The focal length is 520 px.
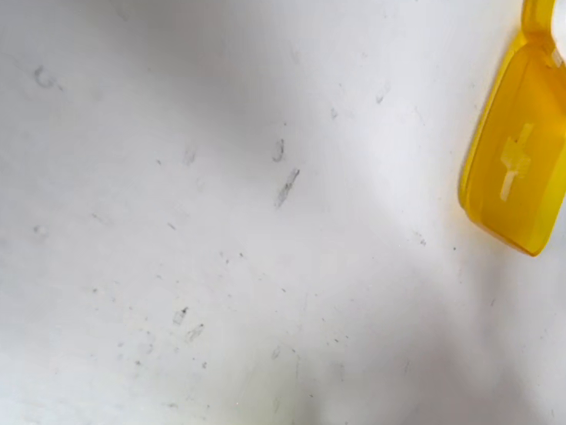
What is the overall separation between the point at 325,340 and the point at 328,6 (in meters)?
0.098

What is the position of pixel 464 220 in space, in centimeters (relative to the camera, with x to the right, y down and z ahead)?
(7.8, 0.5, 23.5)

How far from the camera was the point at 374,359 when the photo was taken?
0.208 meters

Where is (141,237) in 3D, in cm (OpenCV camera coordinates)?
(-3.2, 0.5, 11.4)

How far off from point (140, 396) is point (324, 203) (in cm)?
7.5

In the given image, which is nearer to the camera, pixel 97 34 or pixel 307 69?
pixel 97 34

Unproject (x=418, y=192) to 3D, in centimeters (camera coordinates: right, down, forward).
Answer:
(4.9, -0.6, 19.8)

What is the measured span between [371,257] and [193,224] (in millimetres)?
82

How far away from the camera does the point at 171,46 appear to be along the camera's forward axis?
11.0 centimetres

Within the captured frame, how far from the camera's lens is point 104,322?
0.112m

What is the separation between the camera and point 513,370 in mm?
354

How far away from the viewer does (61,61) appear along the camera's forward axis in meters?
0.094

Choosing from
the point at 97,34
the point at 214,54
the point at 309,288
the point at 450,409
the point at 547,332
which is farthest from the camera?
the point at 547,332

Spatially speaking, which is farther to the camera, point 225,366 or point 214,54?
point 225,366

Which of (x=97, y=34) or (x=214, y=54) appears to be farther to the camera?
(x=214, y=54)

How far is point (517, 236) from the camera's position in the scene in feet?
0.893

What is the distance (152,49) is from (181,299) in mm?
54

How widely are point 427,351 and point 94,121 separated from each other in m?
0.194

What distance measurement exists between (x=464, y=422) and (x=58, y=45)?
0.303 m

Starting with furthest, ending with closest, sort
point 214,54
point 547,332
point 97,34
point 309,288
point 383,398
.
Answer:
point 547,332 > point 383,398 > point 309,288 > point 214,54 > point 97,34

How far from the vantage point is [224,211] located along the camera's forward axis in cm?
13.0

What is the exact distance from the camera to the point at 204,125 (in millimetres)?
120

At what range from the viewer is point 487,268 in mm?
273
